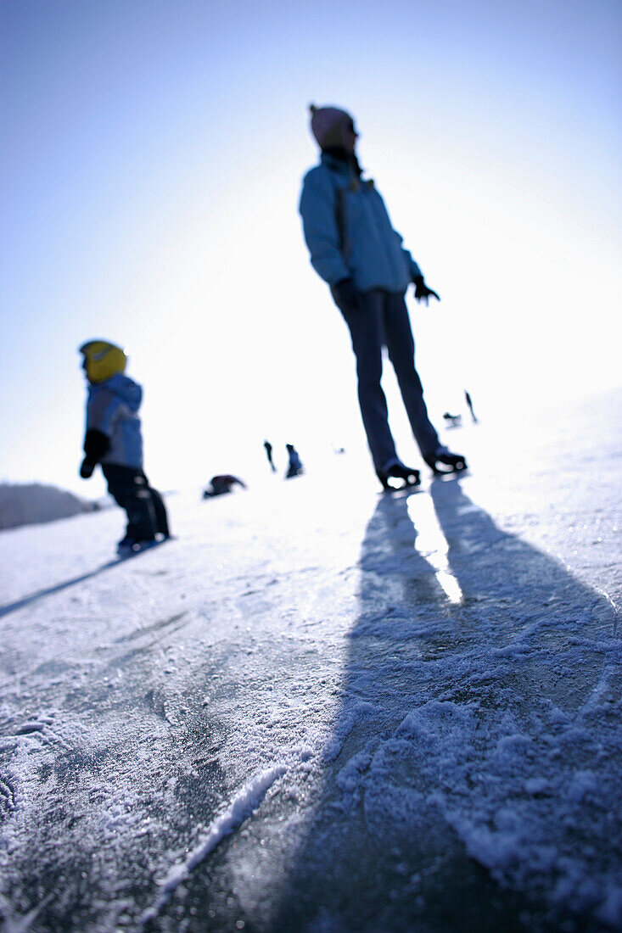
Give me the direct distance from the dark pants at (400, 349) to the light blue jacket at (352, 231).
~1.8 ft
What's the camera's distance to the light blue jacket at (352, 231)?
~7.4 ft
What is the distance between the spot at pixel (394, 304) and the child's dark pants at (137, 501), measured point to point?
~5.1 ft
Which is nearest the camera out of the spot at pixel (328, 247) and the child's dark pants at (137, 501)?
the spot at pixel (328, 247)
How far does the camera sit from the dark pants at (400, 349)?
~8.0 ft
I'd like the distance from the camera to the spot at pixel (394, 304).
~7.8 ft
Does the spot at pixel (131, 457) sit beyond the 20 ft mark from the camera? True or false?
false
